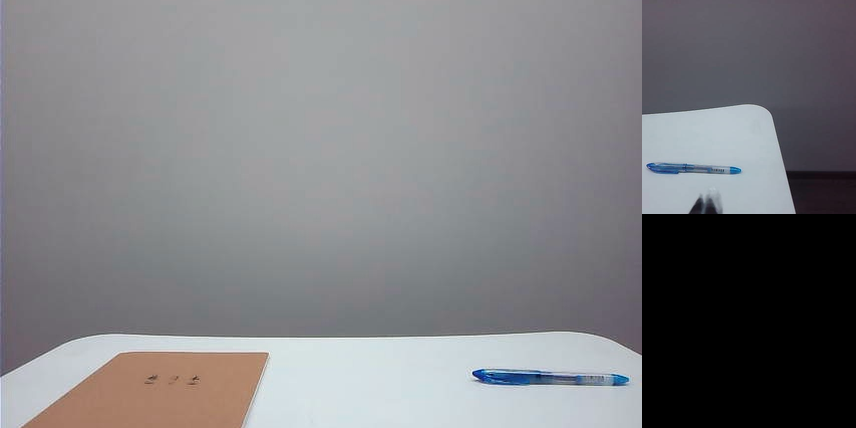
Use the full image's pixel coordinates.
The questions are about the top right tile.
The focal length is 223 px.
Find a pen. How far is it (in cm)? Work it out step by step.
Location: (694, 169)
Edge pixels: (647, 168), (741, 170)
Apparent span = √((741 − 647)² + (170 − 168)²) = 94 px
Actual span ≈ 15.2 cm
Depth = focal length × actual span / apparent span = 223 × 15.2 / 94 = 36.1 cm
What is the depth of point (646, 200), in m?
0.32
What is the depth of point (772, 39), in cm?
71.4
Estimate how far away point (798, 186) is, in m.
1.21
